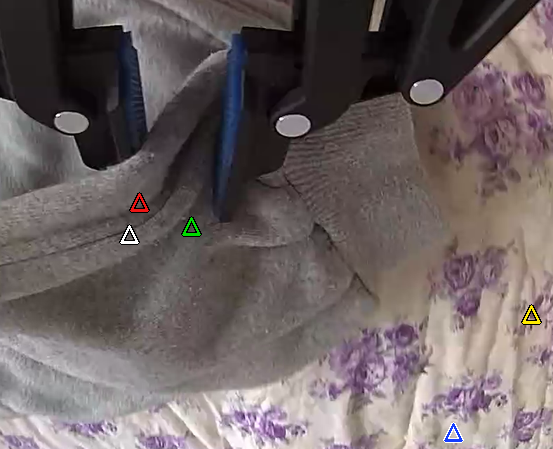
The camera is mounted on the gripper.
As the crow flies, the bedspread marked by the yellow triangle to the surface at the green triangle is 22.4cm.
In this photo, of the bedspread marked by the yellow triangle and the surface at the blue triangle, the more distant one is the surface at the blue triangle.
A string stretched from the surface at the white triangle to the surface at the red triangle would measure 0.9cm.
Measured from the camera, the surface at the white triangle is 10.3cm away.
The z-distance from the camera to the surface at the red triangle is 10.1cm.
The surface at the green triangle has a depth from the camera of 12.1cm.
